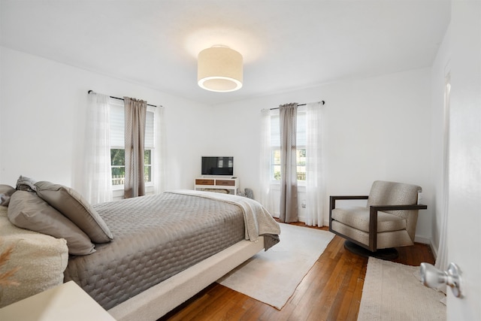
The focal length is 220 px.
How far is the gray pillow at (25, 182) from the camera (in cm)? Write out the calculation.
Edge pixels: (16, 183), (35, 183)
True size ≈ 13.7 cm
Size in the image = 35 - 16 = 19 px
Depth = focal length * true size / size in the image = 220 * 13.7 / 19 = 158.6 cm
